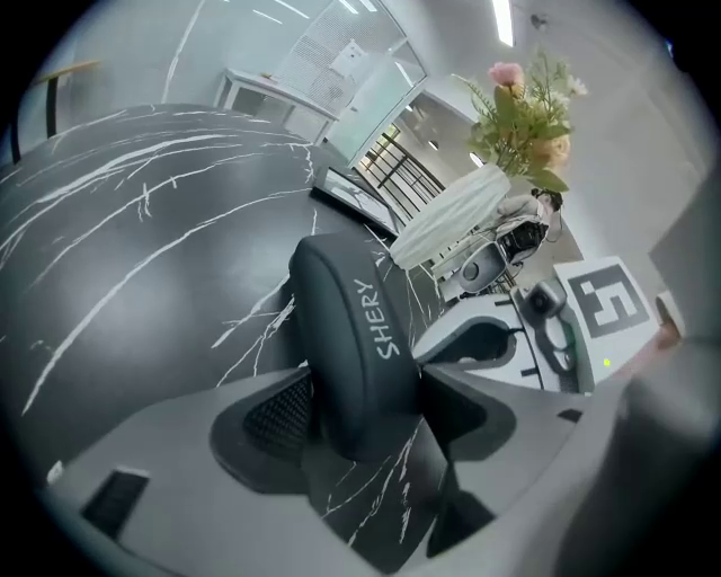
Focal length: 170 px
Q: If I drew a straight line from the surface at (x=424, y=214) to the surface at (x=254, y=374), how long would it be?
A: about 26.8 centimetres
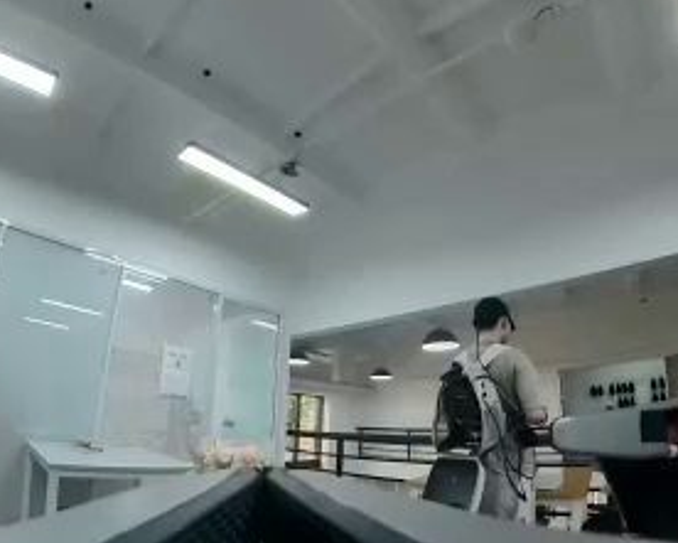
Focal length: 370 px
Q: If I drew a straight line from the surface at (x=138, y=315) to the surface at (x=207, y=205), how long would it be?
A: about 131.5 centimetres
